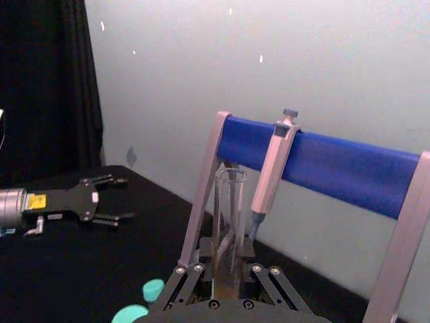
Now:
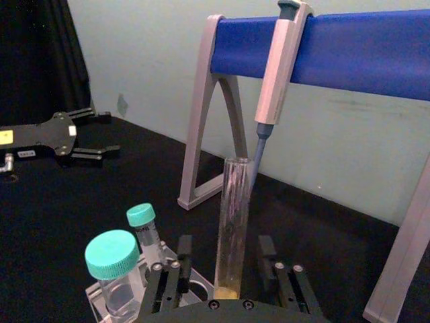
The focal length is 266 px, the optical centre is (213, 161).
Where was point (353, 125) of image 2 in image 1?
[334, 208]
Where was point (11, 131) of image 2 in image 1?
[44, 195]
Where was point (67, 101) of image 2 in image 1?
[80, 150]
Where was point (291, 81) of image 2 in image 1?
[282, 178]
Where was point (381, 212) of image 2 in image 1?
[358, 287]
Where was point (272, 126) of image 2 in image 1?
[264, 214]
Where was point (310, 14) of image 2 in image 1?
[298, 130]
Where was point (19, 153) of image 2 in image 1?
[48, 216]
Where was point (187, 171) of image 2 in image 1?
[189, 236]
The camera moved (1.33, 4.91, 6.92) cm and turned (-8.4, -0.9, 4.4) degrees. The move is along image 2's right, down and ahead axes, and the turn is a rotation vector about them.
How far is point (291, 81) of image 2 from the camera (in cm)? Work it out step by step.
In image 1: (282, 178)
Lens distortion: small
Corrected for the turn = (282, 178) rotated by (8.4, 0.9, -4.4) degrees = (286, 133)
Disparity in y = 133 − 81 = 52 px
Pixels from centre = 133 − 161 = -28 px
Depth = (focal length × move down − pixels from centre × move ahead) / disparity = (266 × 4.91 − (-28) × 6.92) / 52 = (1306.06 − (-193.76)) / 52 = 1499.82 / 52 = 28.8 cm
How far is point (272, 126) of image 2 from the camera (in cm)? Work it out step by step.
In image 1: (264, 214)
Lens distortion: small
Corrected for the turn = (264, 214) rotated by (8.4, 0.9, -4.4) degrees = (270, 170)
Disparity in y = 170 − 126 = 44 px
Pixels from centre = 170 − 161 = 9 px
Depth = (focal length × move down − pixels from centre × move ahead) / disparity = (266 × 4.91 − 9 × 6.92) / 44 = (1306.06 − 62.28) / 44 = 1243.78 / 44 = 28.3 cm
